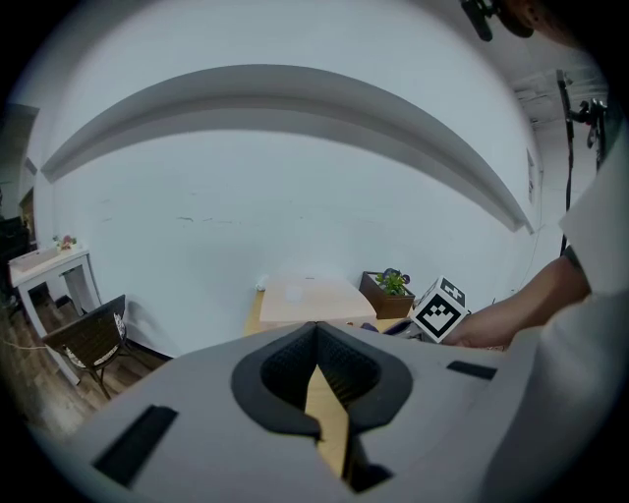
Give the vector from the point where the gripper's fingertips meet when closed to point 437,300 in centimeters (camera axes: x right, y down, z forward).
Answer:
(17.6, 1.9, 7.0)

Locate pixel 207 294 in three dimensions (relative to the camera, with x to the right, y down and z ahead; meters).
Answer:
(-0.468, 0.184, 0.554)

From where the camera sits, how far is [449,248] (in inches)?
26.57

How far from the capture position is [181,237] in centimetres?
48.1

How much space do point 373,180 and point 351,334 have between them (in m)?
0.594

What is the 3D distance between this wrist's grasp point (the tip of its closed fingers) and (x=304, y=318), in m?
0.272

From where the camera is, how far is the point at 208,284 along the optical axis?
544 mm

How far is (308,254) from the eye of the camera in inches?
22.51

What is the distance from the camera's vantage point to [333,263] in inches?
23.47

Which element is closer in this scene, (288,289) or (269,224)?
(288,289)

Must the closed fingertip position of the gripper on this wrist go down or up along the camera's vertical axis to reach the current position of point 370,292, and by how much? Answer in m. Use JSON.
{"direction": "down", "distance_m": 0.103}

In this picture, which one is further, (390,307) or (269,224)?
(269,224)

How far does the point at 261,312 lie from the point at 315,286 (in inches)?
8.75

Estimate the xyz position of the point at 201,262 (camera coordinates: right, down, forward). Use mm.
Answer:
(-460, 43, 519)

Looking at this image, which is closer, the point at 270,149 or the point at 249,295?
the point at 270,149

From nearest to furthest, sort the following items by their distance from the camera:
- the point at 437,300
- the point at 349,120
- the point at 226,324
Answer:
the point at 437,300 → the point at 349,120 → the point at 226,324

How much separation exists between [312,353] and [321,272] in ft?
1.657

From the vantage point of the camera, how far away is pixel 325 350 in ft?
0.300

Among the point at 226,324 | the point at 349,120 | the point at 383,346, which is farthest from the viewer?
the point at 226,324

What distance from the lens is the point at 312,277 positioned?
0.588 metres

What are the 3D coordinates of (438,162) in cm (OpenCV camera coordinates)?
(61.1, -44.5, 53.9)

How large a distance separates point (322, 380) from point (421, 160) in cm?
87.6

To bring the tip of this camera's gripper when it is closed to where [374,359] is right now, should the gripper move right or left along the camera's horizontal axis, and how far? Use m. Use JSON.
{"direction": "right", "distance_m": 0.021}

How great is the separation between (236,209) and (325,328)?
0.534m

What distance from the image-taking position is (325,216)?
543 mm

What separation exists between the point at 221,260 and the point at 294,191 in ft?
1.275

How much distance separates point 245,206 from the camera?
0.494m
